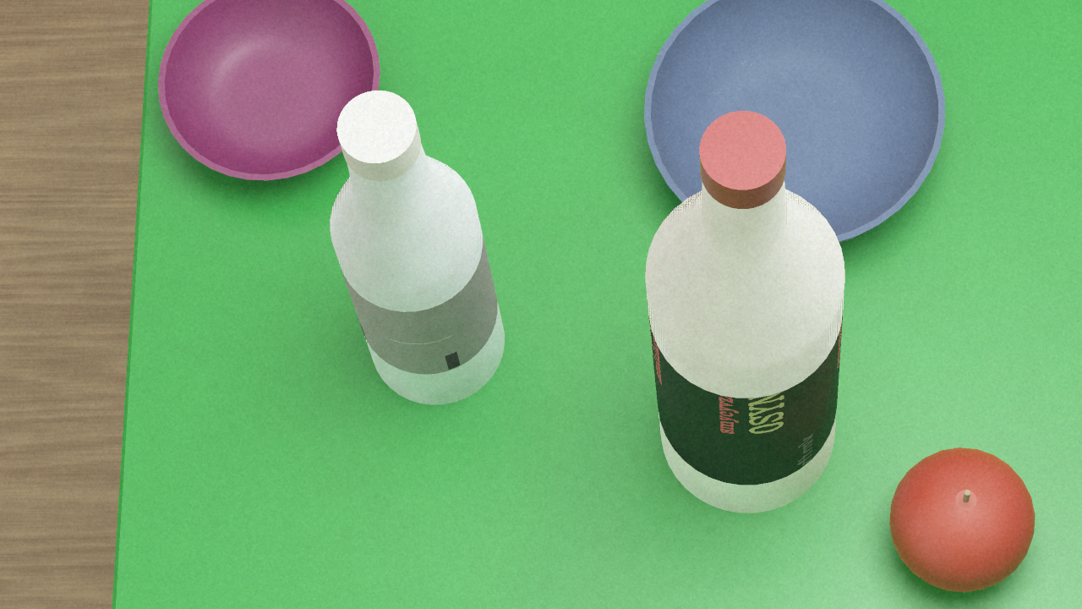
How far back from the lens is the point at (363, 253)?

Approx. 1.22 metres

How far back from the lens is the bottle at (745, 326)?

Approx. 1.15 metres

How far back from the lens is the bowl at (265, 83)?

Approx. 1.42 metres

